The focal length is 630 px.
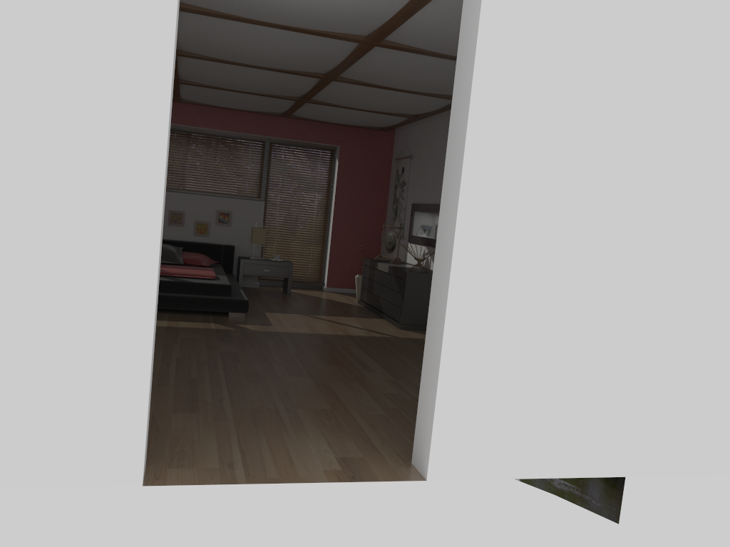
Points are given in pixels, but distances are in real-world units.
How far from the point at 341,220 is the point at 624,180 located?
21.0ft

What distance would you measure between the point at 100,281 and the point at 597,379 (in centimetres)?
223

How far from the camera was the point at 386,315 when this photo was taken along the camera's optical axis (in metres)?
7.14

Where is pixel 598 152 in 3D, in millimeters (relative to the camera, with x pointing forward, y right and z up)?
(2862, 1057, 550)

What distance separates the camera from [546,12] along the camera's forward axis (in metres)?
2.72

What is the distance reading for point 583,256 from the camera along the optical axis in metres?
2.90

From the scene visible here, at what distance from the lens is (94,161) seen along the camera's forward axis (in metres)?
2.31

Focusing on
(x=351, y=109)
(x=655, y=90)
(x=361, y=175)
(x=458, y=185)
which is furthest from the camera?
(x=361, y=175)

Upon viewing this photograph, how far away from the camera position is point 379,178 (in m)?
9.21

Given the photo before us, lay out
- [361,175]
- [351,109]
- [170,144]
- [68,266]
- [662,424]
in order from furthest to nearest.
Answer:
[361,175], [170,144], [351,109], [662,424], [68,266]

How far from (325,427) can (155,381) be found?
121cm

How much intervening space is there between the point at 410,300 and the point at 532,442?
3767 millimetres

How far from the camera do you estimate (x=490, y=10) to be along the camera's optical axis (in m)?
2.65

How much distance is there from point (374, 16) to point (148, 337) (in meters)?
2.46

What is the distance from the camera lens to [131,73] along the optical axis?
2.31m

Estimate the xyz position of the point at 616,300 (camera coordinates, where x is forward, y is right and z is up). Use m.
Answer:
(2.98, 1.18, -0.13)

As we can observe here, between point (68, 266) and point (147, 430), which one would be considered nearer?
point (68, 266)

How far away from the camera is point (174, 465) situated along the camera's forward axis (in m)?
2.71

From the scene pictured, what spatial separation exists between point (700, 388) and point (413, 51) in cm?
292

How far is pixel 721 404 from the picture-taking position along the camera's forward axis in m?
3.22

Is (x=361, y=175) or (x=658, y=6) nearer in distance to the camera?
(x=658, y=6)

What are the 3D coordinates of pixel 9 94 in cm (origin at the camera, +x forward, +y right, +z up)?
(221, -124, 63)
